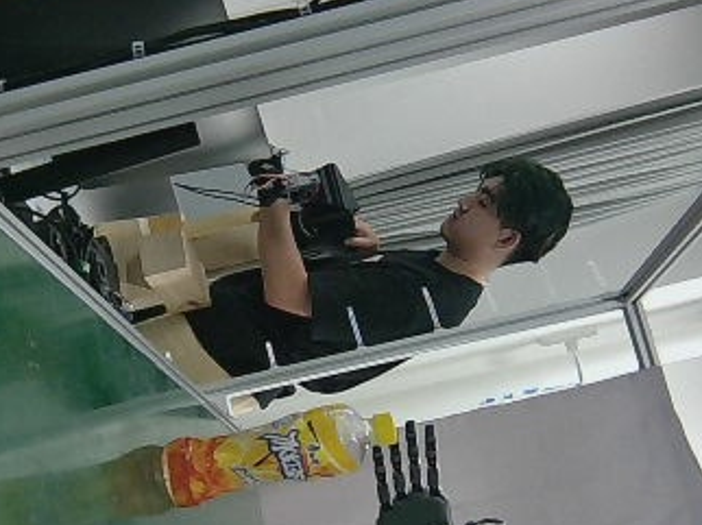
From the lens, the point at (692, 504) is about 1.79m away.
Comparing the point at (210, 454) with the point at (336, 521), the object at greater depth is the point at (336, 521).
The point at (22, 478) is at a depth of 0.53m.
